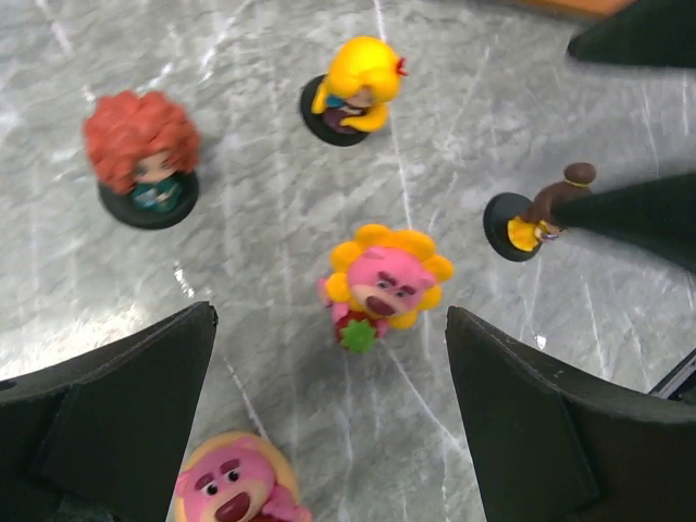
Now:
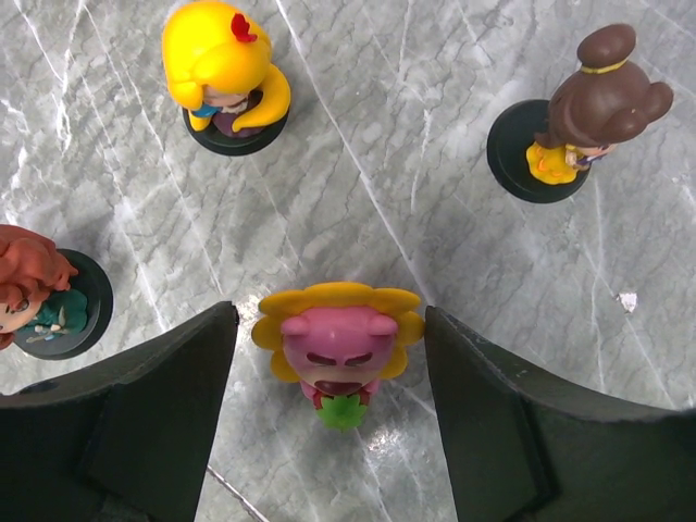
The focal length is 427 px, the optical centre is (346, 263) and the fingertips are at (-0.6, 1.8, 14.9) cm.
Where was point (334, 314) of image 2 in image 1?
[404, 255]
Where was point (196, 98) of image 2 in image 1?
[352, 90]
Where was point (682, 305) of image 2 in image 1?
[569, 356]
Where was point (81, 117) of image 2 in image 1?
[223, 65]
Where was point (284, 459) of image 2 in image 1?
[286, 371]
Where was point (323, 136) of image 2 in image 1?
[388, 157]
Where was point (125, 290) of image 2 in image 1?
[209, 198]
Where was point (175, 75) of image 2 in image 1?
[350, 70]
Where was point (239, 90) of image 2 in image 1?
[381, 99]
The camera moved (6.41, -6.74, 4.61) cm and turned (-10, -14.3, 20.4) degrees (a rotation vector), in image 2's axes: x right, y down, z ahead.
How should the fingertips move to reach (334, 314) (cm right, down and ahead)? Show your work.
In image 1: (404, 255)
Lens distortion: small
Corrected for the turn = (404, 255) rotated by (10, 14.3, -20.4) degrees = (498, 136)
Parallax in y = 136 - 314 = -178 px
Pixels from centre = 136 - 263 = -127 px
Depth = (focal length * move down - pixels from centre * move ahead) / parallax = (427 * (-6.74) - (-127) * 4.61) / (-178) = (-2877.98 - (-585.47)) / (-178) = -2292.51 / (-178) = 12.9 cm
Right of the camera = (x - centre x) * depth / focal length = (334 - 346) * 12.9 / 427 = -0.4 cm
Down from the camera = (y - centre y) * depth / focal length = (314 - 263) * 12.9 / 427 = 1.5 cm
Offset = (right, down, depth) - fingertips = (-0.4, 1.5, 12.9) - (-0.6, 1.8, 14.9) = (0.2, -0.3, -2.0) cm
Would closing now pinch that exact spot? maybe
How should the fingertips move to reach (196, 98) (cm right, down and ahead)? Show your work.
In image 1: (352, 90)
Lens distortion: small
Corrected for the turn = (352, 90) rotated by (10, 14.3, -20.4) degrees = (382, -17)
Parallax in x = 382 - 196 = 186 px
Pixels from centre = 382 - 346 = 36 px
Depth = (focal length * move right - pixels from centre * move ahead) / parallax = (427 * 6.41 - 36 * 4.61) / 186 = (2737.07 - 165.96) / 186 = 2571.11 / 186 = 13.8 cm
Right of the camera = (x - centre x) * depth / focal length = (196 - 346) * 13.8 / 427 = -4.8 cm
Down from the camera = (y - centre y) * depth / focal length = (98 - 263) * 13.8 / 427 = -5.3 cm
Offset = (right, down, depth) - fingertips = (-4.8, -5.3, 13.8) - (-0.6, 1.8, 14.9) = (-4.2, -7.1, -1.1) cm
Would closing now pinch that exact spot? no
